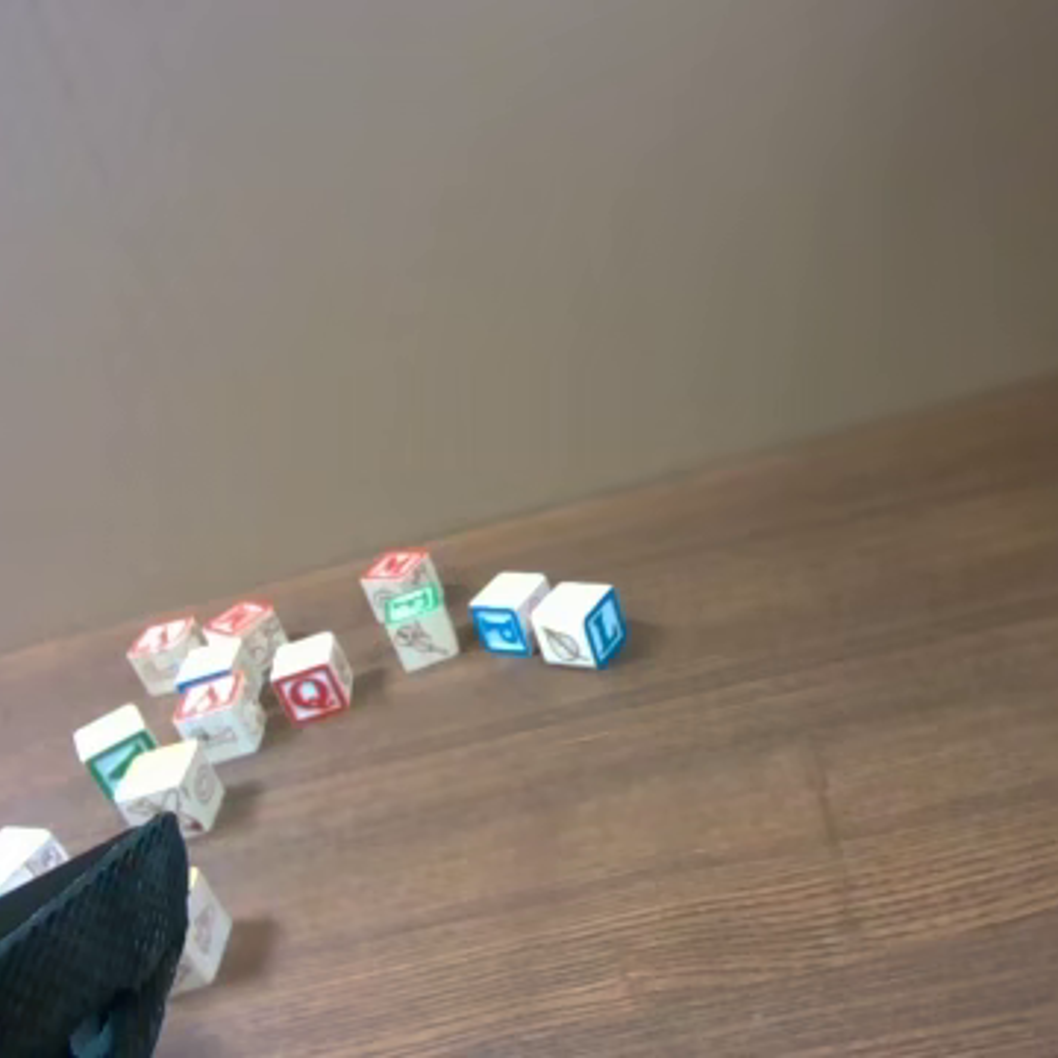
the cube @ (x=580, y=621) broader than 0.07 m No.
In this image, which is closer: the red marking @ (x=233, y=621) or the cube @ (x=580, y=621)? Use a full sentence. The red marking @ (x=233, y=621) and the cube @ (x=580, y=621) differ in depth, and the closer of them is the cube.
